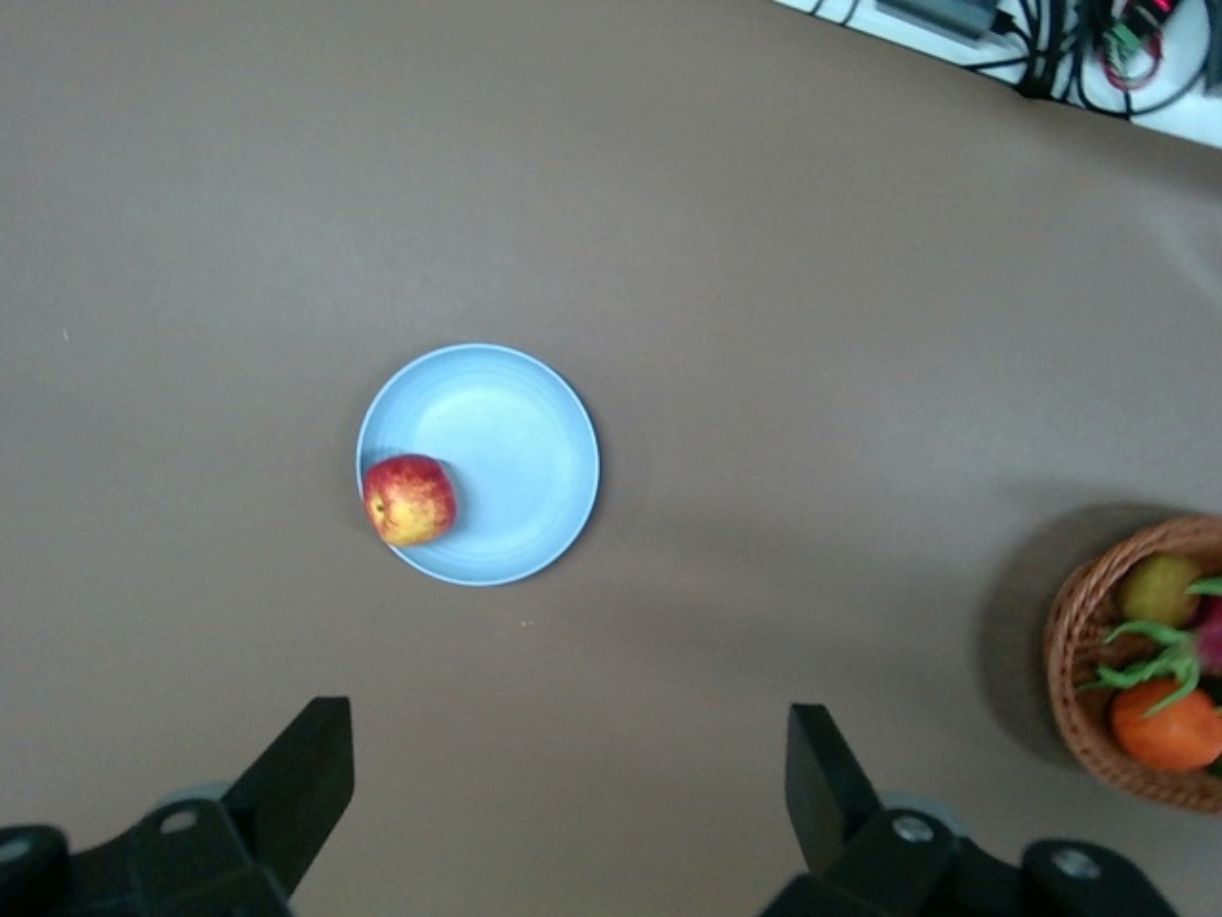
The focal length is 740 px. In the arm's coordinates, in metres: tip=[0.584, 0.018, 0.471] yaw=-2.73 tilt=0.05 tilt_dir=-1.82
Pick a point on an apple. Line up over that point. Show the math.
Apple: at (409, 491)
Where the gripper would land: (587, 517)
Error right in the image: about -0.137 m
Error up in the image: about 0.027 m
Image right, in the arm's axes = (cos(yaw), sin(yaw)) = (cos(-2.73), sin(-2.73)) = (-0.916, -0.400)
Image up, in the arm's axes = (-sin(yaw), cos(yaw)) = (0.400, -0.916)
Move = error right * image right + error up * image up = -0.137 * (-0.916, -0.400) + 0.027 * (0.400, -0.916) = (0.136, 0.030) m
Target = tip + move = (0.584, 0.018) + (0.136, 0.030) = (0.720, 0.048) m
Distance to move = sqrt(0.136^2 + 0.030^2) = 0.139 m
Lined up before moving (within 0.02 m)? 0.139 >= 0.02, so no
